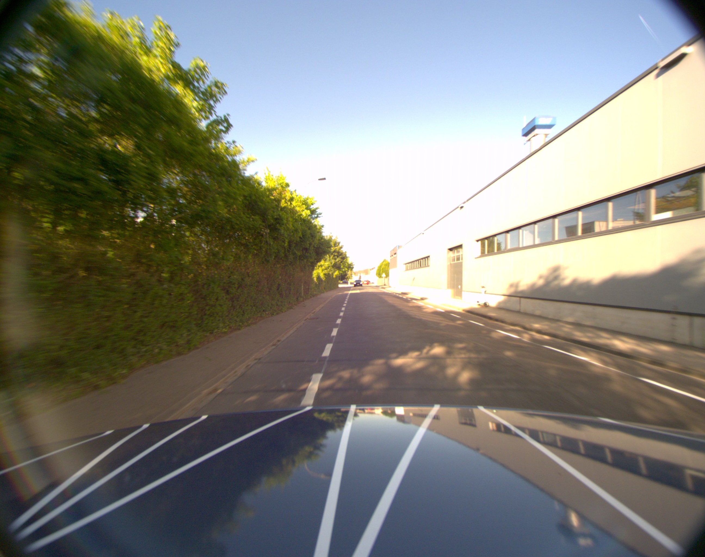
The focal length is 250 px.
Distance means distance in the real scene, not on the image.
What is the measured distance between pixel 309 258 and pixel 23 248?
10.7m

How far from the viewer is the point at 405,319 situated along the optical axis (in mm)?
9326

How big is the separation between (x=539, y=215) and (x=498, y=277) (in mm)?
4012

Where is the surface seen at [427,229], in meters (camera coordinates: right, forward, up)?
(8.20, 27.51, 5.76)

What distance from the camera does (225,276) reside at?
6.95 m

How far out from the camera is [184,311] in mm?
5354

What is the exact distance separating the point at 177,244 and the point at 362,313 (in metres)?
8.51

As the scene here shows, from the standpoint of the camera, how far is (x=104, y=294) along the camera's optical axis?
140 inches

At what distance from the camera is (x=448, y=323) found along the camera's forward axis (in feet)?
28.8

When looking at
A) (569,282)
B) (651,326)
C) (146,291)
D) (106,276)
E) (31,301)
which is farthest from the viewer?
(569,282)

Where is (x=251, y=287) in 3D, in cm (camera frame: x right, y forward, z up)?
(-351, 850, -23)

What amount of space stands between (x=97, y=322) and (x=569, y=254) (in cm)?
1321

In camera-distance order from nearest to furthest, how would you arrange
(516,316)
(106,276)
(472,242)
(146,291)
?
1. (106,276)
2. (146,291)
3. (516,316)
4. (472,242)

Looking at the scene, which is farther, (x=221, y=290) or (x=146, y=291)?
(x=221, y=290)

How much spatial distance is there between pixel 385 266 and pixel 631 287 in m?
64.9

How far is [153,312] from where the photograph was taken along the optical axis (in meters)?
4.45

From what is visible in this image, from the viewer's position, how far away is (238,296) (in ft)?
25.3

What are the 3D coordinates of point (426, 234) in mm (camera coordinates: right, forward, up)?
(8191, 27972, 5297)

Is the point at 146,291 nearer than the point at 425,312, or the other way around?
the point at 146,291

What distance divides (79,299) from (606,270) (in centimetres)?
1255

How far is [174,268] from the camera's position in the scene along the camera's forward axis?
5111 mm

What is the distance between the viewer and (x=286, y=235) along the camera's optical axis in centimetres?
802

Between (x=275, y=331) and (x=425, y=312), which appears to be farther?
(x=425, y=312)
